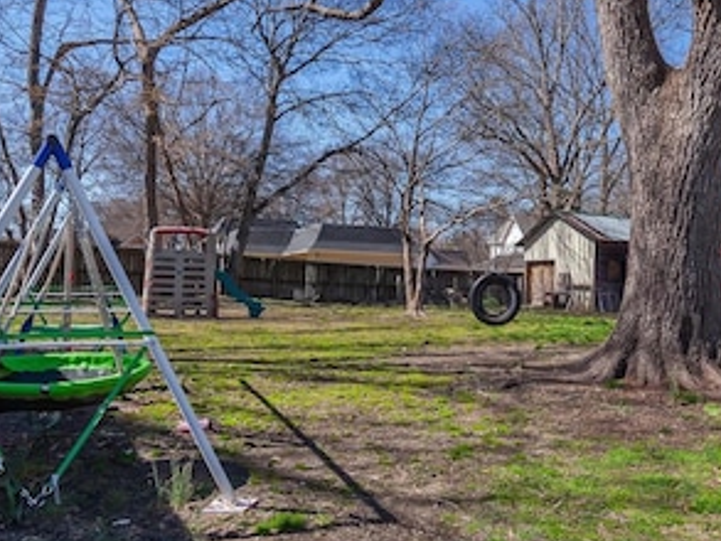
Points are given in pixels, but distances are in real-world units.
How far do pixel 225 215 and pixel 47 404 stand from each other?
96.3ft

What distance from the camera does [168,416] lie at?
5.18 m

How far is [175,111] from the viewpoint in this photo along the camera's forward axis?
20.6 m

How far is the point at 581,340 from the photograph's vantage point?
920cm

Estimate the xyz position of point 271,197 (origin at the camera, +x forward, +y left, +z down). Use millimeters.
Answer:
(23869, 2584, -2201)

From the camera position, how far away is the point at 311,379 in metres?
6.63

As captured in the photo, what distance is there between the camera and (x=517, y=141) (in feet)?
95.8

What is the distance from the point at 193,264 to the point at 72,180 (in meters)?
12.1

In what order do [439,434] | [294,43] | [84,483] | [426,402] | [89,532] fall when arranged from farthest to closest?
1. [294,43]
2. [426,402]
3. [439,434]
4. [84,483]
5. [89,532]

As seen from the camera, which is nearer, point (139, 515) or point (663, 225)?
point (139, 515)

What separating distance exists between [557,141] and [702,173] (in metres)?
24.7

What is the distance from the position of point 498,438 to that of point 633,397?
1.40m

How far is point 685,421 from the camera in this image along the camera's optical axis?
4.59 metres

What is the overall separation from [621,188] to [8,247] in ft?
73.5

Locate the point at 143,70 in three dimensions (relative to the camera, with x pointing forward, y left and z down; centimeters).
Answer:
(1753, 461, -437)

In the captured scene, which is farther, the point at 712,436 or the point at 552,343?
the point at 552,343

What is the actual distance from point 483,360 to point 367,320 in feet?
23.1

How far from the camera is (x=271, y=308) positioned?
1970cm

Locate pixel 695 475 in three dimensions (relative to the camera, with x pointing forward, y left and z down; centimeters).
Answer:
(358, -169, 104)

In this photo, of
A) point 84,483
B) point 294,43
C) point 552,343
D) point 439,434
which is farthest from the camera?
point 294,43

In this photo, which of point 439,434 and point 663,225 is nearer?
point 439,434

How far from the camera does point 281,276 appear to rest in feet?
88.7

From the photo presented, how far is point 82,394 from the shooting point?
12.1 feet
